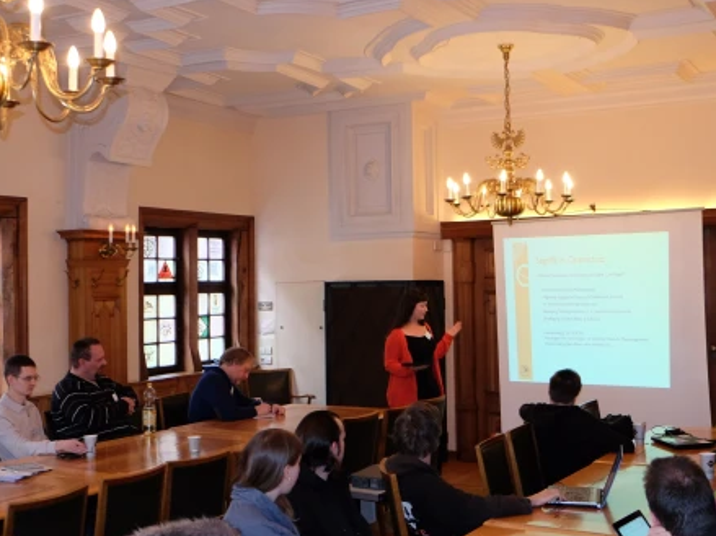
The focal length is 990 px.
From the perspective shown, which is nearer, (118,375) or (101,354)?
(101,354)

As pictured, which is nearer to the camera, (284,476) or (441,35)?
(284,476)

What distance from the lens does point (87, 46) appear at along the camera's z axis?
686 cm

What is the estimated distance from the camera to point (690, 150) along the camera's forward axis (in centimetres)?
855

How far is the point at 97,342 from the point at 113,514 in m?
2.25

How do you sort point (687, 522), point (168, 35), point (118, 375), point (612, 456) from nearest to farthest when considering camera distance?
point (687, 522) < point (612, 456) < point (168, 35) < point (118, 375)

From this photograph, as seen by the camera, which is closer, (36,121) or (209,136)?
(36,121)

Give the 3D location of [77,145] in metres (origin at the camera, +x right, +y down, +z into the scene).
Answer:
(-2.23, -0.97, 7.81)

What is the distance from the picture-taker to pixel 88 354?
612cm

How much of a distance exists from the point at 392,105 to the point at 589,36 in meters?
2.45

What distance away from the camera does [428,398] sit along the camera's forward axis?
8726 mm

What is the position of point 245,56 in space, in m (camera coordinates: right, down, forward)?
(-0.84, -1.59, 7.39)

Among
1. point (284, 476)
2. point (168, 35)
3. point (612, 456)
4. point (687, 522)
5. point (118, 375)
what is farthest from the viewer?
point (118, 375)

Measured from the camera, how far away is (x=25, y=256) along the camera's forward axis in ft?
24.4

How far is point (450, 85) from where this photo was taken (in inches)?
336

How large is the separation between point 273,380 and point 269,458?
5281mm

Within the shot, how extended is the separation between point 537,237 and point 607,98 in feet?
4.49

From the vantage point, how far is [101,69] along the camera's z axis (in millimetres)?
3188

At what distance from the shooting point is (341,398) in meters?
9.29

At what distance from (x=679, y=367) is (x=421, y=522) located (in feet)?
15.5

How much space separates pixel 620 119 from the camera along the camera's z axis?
8.84 meters

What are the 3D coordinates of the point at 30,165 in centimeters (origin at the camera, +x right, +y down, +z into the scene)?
(-251, -79, 751)

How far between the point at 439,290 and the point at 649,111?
7.96ft
